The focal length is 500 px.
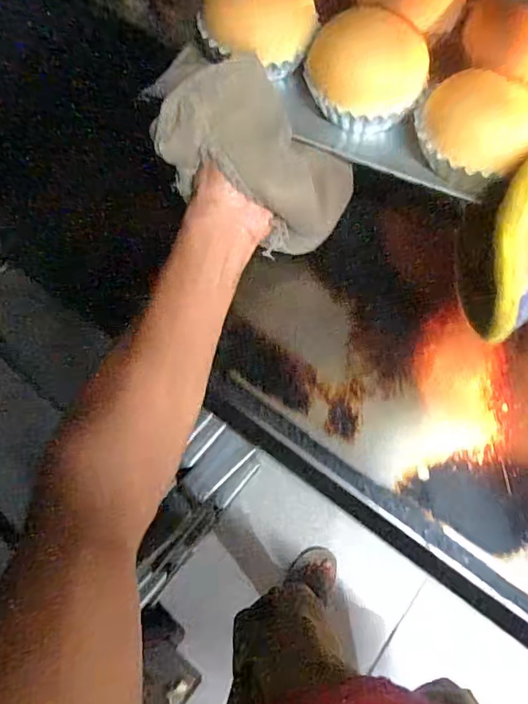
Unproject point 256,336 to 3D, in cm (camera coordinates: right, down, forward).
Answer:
(-0.6, -1.4, 45.9)

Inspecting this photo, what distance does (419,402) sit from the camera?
435 mm

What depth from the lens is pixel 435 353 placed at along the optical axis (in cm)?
45.1

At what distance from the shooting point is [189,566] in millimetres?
1242

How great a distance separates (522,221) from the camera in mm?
326

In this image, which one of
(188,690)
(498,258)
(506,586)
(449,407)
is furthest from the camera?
(188,690)

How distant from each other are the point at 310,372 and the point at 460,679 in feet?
3.554

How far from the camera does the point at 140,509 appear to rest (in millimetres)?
318

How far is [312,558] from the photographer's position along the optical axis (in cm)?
123.4

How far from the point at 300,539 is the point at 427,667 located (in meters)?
0.407

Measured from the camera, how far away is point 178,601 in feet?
3.987

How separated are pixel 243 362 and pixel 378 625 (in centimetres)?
102.3

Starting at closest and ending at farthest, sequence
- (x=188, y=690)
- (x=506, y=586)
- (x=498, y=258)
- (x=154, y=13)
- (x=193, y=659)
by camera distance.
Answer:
(x=498, y=258), (x=506, y=586), (x=154, y=13), (x=188, y=690), (x=193, y=659)

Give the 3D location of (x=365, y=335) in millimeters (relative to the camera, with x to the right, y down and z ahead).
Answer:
(94, -15, 459)

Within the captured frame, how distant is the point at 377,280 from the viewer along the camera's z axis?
1.542 ft

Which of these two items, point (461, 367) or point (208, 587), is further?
point (208, 587)

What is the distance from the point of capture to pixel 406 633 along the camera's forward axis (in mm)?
1168

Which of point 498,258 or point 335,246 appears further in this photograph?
point 335,246

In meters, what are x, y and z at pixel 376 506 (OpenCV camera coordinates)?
(0.093, 0.127, 0.407)

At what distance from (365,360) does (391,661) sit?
1040 millimetres

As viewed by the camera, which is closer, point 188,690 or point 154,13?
point 154,13

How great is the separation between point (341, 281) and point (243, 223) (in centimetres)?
12.3

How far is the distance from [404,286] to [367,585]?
3.233 ft
